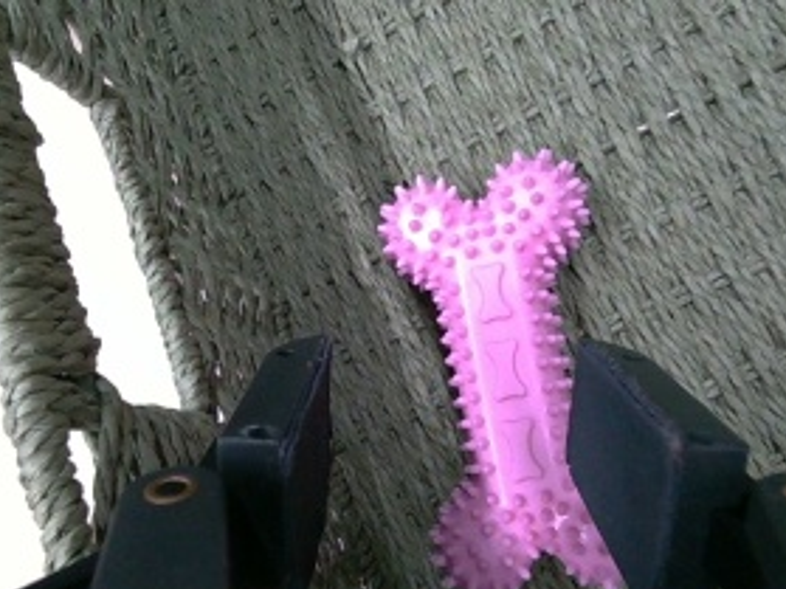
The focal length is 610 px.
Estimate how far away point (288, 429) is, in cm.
7.4
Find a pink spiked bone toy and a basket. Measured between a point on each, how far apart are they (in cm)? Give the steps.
Pink spiked bone toy: at (480, 249), depth ≈ 16.3 cm
Basket: at (770, 128), depth ≈ 17.3 cm
Offset across the image ≈ 9.2 cm
Depth offset = 17.3 - 16.3 = 1.0 cm
Total distance = √(offset across the image² + depth offset²) = √(9.2² + 1.0²) = 9.3 cm
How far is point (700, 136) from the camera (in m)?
0.18
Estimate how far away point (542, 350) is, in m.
0.16
